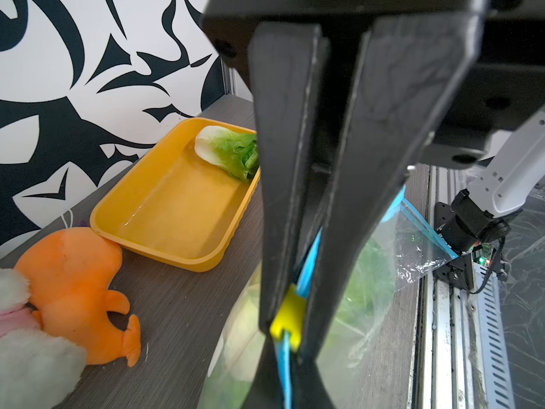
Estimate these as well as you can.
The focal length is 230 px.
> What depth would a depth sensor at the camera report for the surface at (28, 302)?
323 millimetres.
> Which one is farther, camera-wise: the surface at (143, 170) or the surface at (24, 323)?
The surface at (143, 170).
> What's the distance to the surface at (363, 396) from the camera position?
335 millimetres.
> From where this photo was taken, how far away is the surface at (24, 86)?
388 millimetres.
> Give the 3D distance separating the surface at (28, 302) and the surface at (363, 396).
477 millimetres.
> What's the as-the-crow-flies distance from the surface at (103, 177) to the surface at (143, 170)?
127 millimetres.
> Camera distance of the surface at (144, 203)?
506 millimetres.
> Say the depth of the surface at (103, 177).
549 millimetres.
